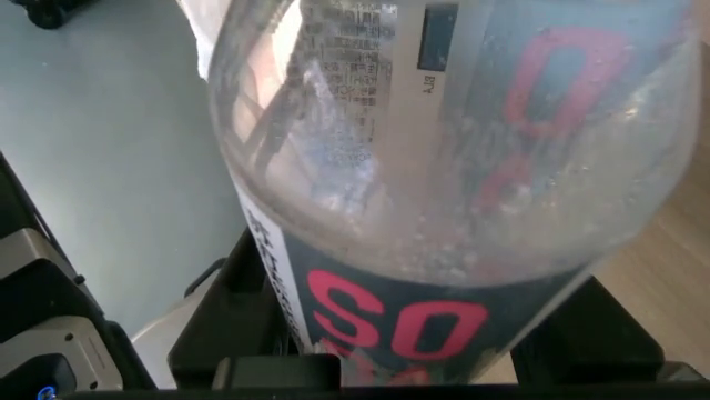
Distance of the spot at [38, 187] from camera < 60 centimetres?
no
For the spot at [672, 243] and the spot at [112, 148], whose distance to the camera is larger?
spot at [112, 148]
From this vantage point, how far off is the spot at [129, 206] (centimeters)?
127
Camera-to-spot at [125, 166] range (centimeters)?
132
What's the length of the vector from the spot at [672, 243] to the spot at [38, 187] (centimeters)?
162
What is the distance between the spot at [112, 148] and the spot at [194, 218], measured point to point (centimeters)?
42
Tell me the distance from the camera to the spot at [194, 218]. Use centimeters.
129
